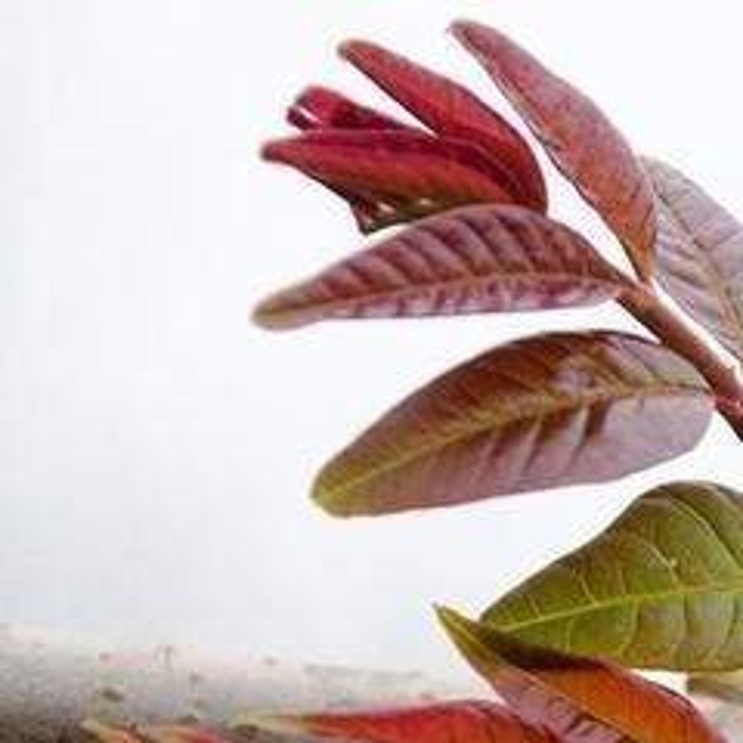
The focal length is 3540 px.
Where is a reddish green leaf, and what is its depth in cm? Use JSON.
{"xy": [524, 425], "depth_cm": 43.4}
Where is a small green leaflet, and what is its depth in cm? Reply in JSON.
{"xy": [667, 586], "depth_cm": 44.2}
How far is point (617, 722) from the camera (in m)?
0.44
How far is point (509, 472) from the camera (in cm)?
43.0
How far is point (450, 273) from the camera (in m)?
0.43
